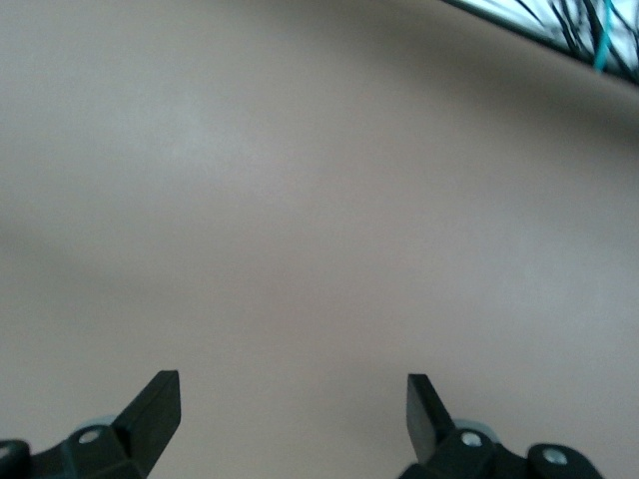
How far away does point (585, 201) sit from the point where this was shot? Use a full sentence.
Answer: The camera sees point (585, 201) at a depth of 0.51 m.
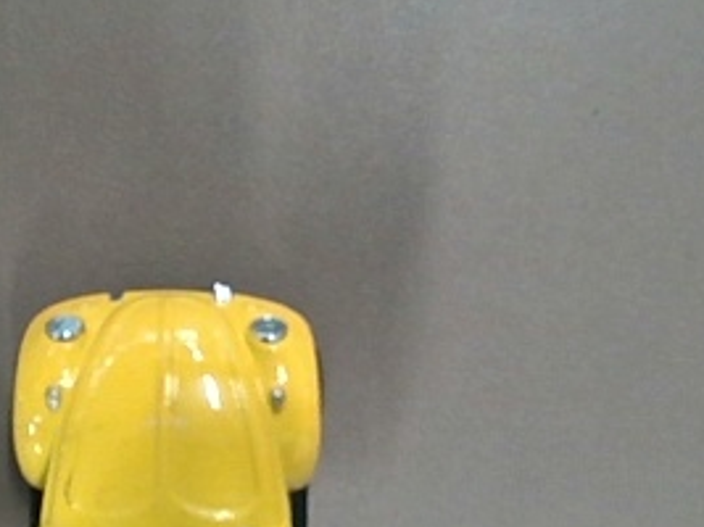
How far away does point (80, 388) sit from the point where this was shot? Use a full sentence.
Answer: The camera sees point (80, 388) at a depth of 0.14 m.
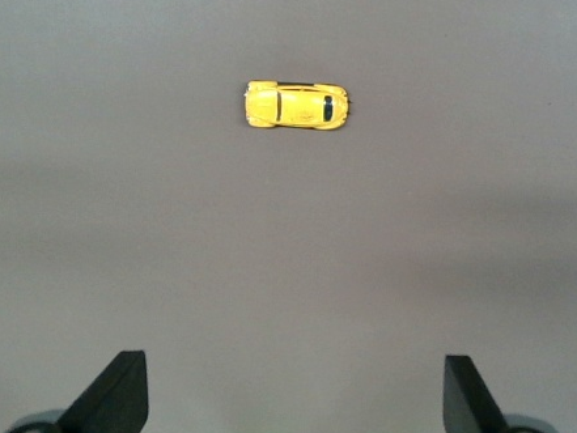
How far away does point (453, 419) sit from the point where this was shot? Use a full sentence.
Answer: The camera sees point (453, 419) at a depth of 0.13 m.
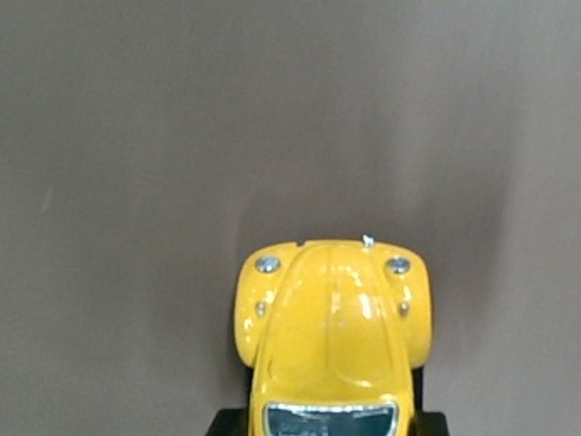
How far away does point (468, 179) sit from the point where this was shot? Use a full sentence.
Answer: The camera sees point (468, 179) at a depth of 0.16 m.
